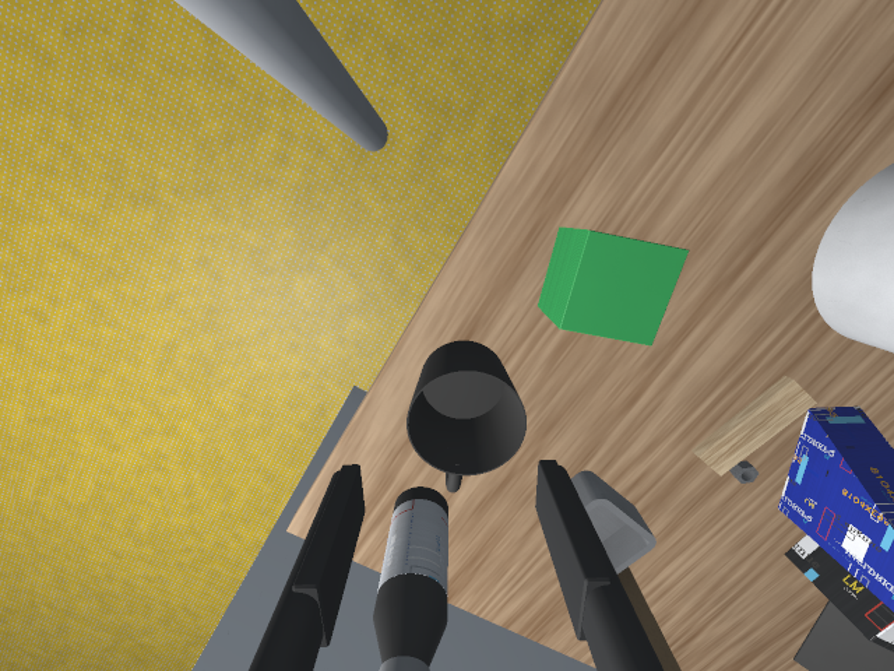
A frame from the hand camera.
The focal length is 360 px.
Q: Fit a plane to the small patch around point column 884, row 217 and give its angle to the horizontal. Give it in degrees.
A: 89°
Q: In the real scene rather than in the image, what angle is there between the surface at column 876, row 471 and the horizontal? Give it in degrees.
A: 56°
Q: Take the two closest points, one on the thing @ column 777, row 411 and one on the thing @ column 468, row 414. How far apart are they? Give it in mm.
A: 171 mm
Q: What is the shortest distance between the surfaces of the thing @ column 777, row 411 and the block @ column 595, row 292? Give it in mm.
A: 138 mm
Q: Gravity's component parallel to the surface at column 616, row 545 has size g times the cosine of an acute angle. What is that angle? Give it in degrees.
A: 0°
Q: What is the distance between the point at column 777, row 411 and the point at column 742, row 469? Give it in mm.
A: 56 mm
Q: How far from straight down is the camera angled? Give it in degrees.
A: 18°
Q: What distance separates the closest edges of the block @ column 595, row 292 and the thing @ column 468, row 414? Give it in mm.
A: 44 mm
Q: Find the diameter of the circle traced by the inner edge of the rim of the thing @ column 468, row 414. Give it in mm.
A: 73 mm
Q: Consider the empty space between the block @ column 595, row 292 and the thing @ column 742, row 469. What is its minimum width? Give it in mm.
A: 177 mm
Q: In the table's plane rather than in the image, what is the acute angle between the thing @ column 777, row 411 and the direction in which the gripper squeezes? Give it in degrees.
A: 49°
